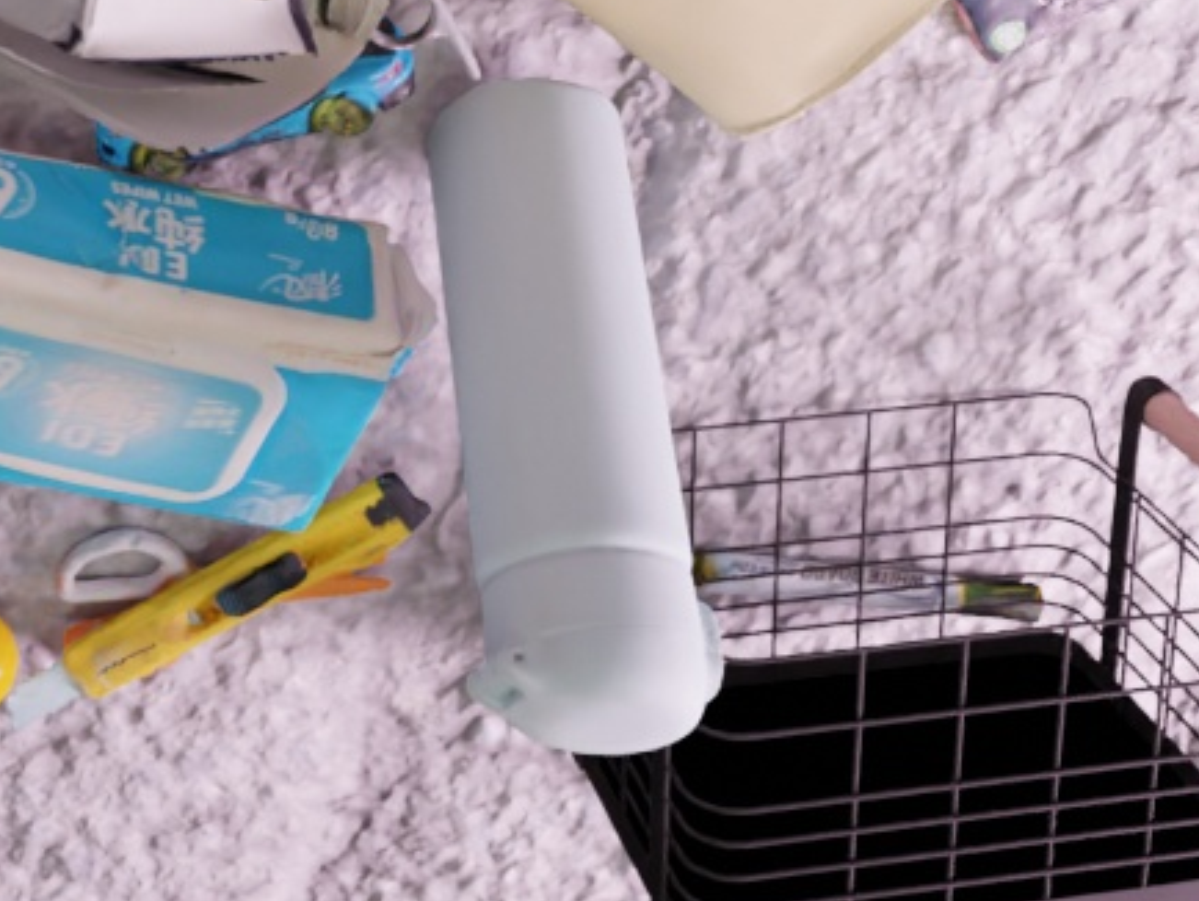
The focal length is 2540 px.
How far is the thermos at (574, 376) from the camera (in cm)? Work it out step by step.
Edge pixels: (545, 77), (596, 755)
Real size parallel to the image plane: about 21.2 cm
Apparent size = sqrt((596 - 545)^2 + (755 - 77)^2) = 680 px
Depth = focal length * real size / apparent size = 2540 * 21.2 / 680 = 79.2 cm
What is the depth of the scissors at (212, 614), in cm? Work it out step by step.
Edge pixels: (61, 664), (409, 534)
Real size parallel to the image plane: about 13.8 cm
Apparent size = sqrt((409 - 61)^2 + (664 - 534)^2) = 371 px
Depth = focal length * real size / apparent size = 2540 * 13.8 / 371 = 94.5 cm
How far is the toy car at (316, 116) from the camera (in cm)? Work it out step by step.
Edge pixels: (97, 155), (427, 32)
Real size parallel to the image plane: about 11.2 cm
Apparent size = sqrt((427 - 97)^2 + (155 - 32)^2) = 352 px
Depth = focal length * real size / apparent size = 2540 * 11.2 / 352 = 80.8 cm
